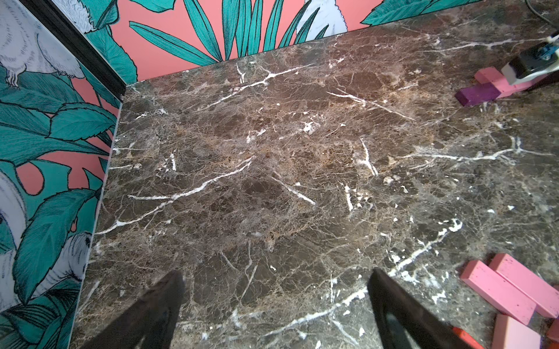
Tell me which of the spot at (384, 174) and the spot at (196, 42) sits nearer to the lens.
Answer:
the spot at (384, 174)
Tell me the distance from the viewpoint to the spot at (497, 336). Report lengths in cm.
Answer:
21.8 centimeters
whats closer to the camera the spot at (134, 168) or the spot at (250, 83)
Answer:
the spot at (134, 168)
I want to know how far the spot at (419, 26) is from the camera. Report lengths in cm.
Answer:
47.3 centimeters
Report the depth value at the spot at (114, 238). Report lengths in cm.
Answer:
31.9 centimeters
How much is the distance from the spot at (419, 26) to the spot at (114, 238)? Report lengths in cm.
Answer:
76.4 centimeters
